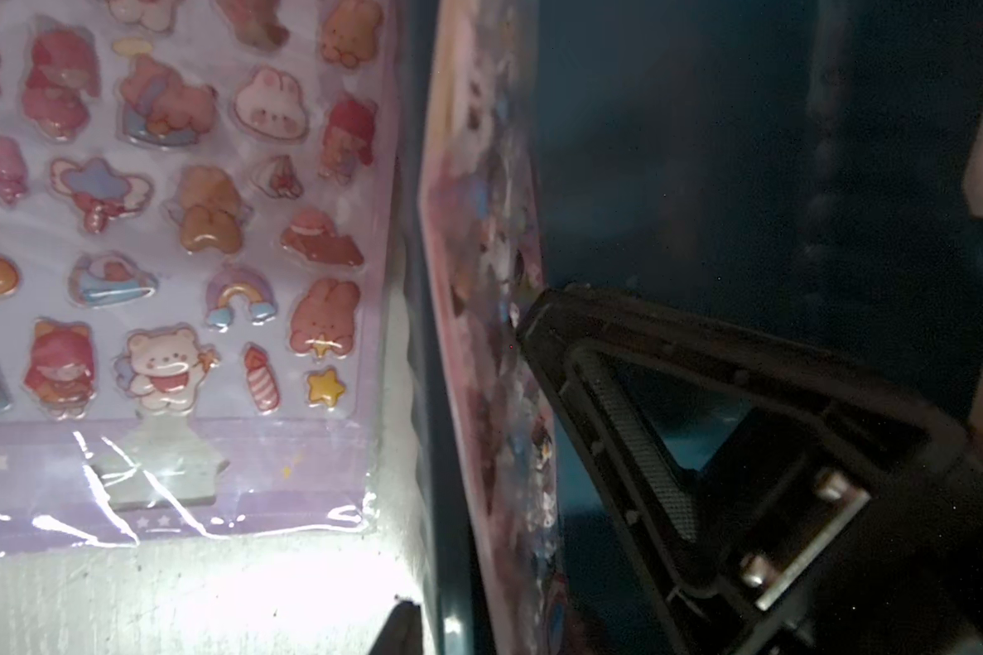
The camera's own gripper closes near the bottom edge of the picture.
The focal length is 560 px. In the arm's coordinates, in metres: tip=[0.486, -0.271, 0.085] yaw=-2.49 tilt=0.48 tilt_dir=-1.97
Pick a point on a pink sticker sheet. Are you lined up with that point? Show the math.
Pink sticker sheet: at (130, 37)
Spot straight below the gripper: (474, 613)
Gap right in the picture ~ -0.049 m
Gap up in the picture ~ 0.098 m
Picture right, in the arm's axes = (cos(yaw), sin(yaw)) = (cos(-2.49), sin(-2.49)) = (-0.795, -0.606)
Picture up, in the arm's axes = (-sin(yaw), cos(yaw)) = (0.606, -0.795)
Move = gap right * picture right + gap up * picture up = -0.049 * (-0.795, -0.606) + 0.098 * (0.606, -0.795) = (0.098, -0.048) m
Goal = tip + move = (0.486, -0.271) + (0.098, -0.048) = (0.584, -0.319) m
Length of the move = sqrt(0.098**2 + (-0.048)**2) = 0.109 m
Lined up (within 0.02 m)? 0.109 >= 0.02, so no
